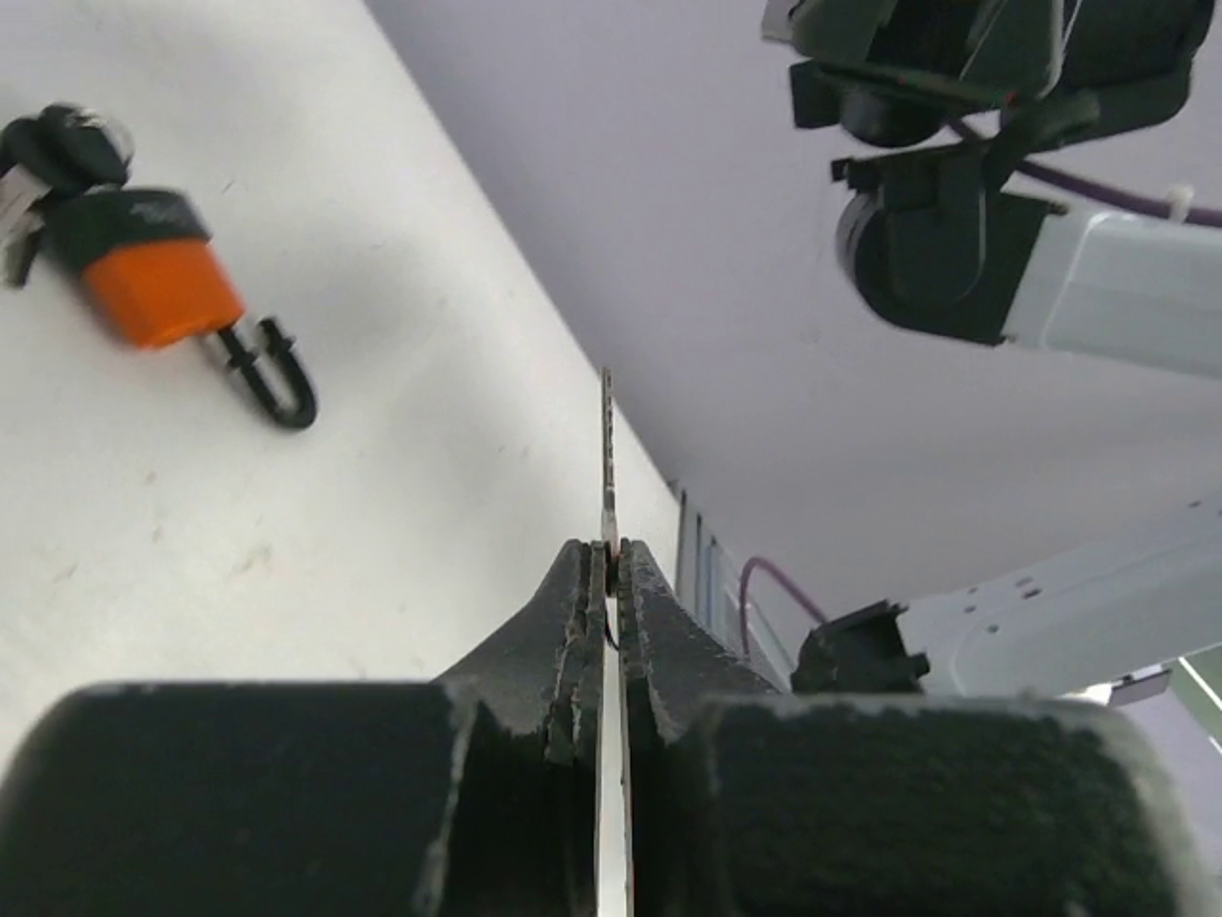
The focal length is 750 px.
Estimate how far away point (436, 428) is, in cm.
35.1
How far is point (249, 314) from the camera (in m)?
0.270
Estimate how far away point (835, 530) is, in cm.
70.9
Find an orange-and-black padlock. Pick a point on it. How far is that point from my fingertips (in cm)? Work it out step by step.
Where the fingertips would meet: at (612, 557), depth: about 14.9 cm
Orange-and-black padlock: at (134, 243), depth: about 20.6 cm
Ahead = object depth - fingertip depth = 20.6 - 14.9 = 5.7 cm
Right of the fingertips: about -13.3 cm
Down from the fingertips: about -8.0 cm
Straight-line distance = sqrt(ahead^2 + right^2 + down^2) = sqrt(5.7^2 + (-13.3)^2 + (-8.0)^2) = 16.5 cm
